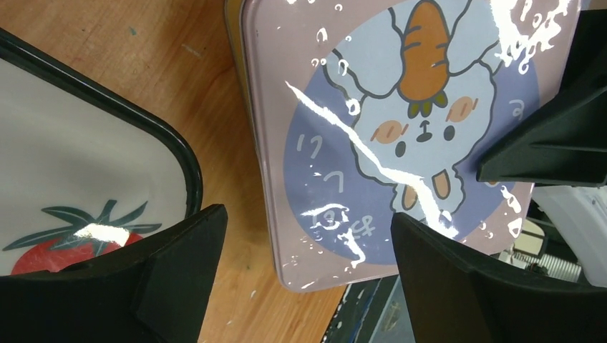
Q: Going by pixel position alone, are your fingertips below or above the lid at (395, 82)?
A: The fingertips appear below the lid at (395, 82) in the frame.
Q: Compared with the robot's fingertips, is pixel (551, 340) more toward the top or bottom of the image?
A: Pixel (551, 340) is closer to the bottom edge than the robot's fingertips.
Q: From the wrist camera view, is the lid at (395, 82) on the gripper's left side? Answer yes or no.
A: No.
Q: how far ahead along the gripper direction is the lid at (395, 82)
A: It's 52mm.
